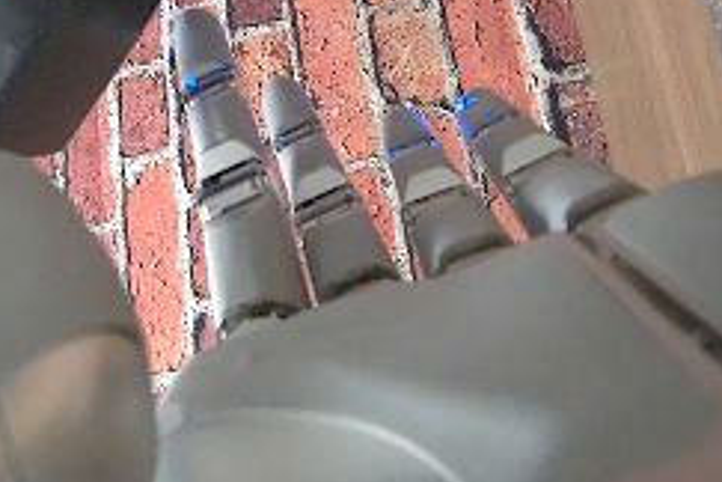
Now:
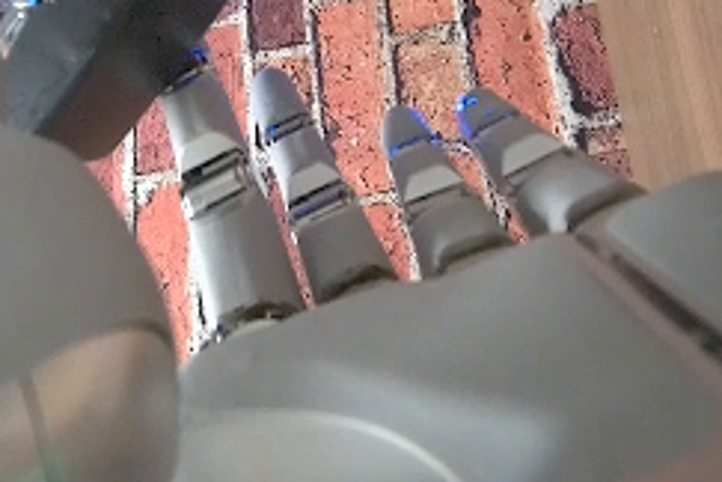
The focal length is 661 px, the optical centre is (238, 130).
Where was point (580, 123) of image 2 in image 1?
[551, 79]
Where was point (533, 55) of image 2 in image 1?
[503, 16]
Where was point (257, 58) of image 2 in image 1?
[238, 38]
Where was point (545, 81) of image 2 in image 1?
[516, 41]
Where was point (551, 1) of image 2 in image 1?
out of view
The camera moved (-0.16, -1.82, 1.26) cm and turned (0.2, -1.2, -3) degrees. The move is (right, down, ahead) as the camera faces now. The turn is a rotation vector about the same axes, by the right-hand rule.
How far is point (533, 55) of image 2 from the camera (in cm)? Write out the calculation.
Match in image 1: (503, 16)
Lens distortion: small, but non-square pixels can throw off triangulation
Depth by eye ≈ 57.4 cm
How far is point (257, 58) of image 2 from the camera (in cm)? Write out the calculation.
Match in image 1: (238, 38)
Lens distortion: small, but non-square pixels can throw off triangulation
Depth by eye ≈ 66.2 cm
